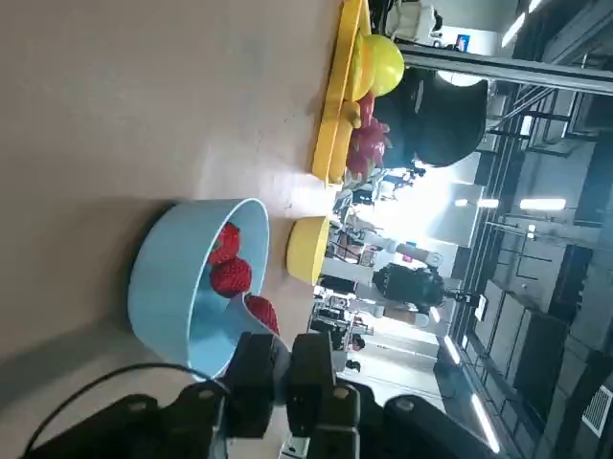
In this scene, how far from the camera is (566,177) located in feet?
18.877

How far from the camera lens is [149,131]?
0.643 feet

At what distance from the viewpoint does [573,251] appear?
5.187m

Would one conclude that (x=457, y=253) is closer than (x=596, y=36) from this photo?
No

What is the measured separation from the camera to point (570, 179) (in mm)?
5671

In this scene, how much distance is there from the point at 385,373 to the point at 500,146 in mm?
4579

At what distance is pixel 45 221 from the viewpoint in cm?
14.6

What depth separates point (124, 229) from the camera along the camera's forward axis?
193 millimetres

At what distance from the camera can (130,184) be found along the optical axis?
0.190 meters

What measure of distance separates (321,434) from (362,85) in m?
0.614

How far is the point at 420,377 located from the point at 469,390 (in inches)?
33.98

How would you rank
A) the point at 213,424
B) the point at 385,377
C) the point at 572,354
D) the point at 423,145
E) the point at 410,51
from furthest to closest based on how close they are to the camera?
the point at 385,377
the point at 572,354
the point at 423,145
the point at 410,51
the point at 213,424

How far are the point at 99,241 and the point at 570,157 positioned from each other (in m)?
7.142

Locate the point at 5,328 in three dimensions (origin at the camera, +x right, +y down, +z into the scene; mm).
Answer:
(-115, 36, 139)

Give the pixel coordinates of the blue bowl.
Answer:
(159,276)

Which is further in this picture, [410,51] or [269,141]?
[410,51]

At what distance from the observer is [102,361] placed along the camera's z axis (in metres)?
0.198

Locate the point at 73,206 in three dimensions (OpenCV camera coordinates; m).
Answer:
(-0.101, -0.012, 0.158)
